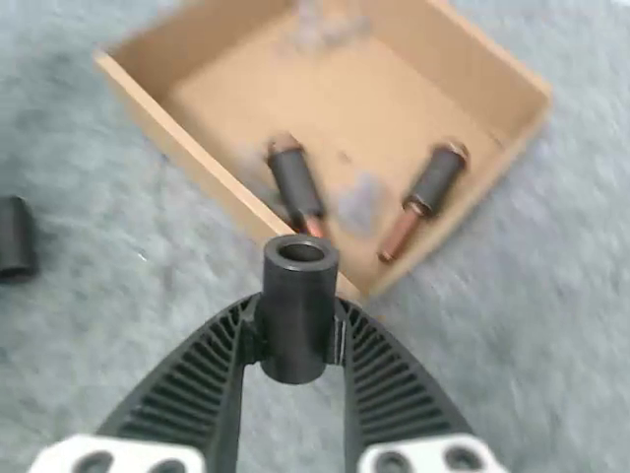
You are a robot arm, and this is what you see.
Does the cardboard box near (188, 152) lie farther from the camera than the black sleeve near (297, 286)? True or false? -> True
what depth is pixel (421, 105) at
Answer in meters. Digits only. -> 0.261
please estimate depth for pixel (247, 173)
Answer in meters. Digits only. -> 0.231
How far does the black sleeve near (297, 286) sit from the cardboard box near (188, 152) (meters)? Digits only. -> 0.109
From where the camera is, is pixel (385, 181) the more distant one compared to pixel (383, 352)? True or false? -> True
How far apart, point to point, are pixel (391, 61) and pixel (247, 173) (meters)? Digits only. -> 0.119
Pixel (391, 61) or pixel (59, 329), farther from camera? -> pixel (391, 61)
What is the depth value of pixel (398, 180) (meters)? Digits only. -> 0.237
